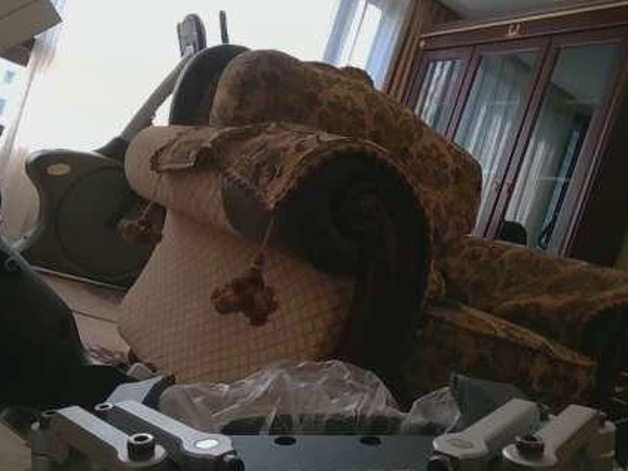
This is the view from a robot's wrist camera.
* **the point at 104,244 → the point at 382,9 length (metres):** 2.60
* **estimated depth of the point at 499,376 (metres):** 1.10
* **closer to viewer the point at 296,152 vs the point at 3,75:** point at 296,152
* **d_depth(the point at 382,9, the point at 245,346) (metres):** 2.83
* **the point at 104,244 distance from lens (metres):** 2.30
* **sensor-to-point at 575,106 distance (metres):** 2.92
